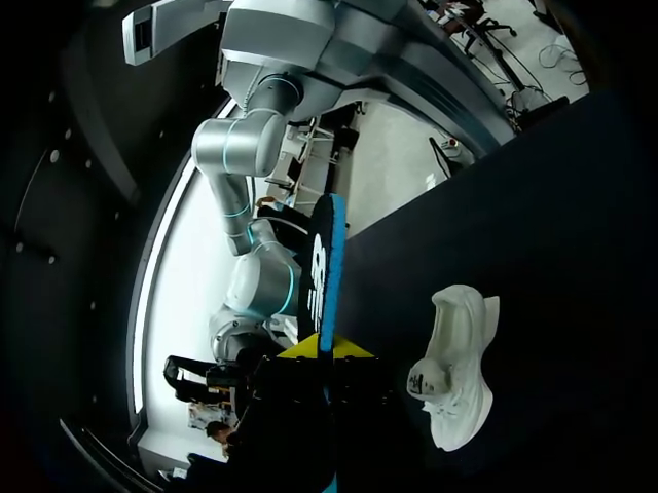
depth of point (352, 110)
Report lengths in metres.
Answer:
3.67
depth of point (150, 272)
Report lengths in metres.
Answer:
2.22
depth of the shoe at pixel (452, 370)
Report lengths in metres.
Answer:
0.22
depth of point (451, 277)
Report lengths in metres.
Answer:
0.38
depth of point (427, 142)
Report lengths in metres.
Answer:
1.63
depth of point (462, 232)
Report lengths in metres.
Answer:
0.38
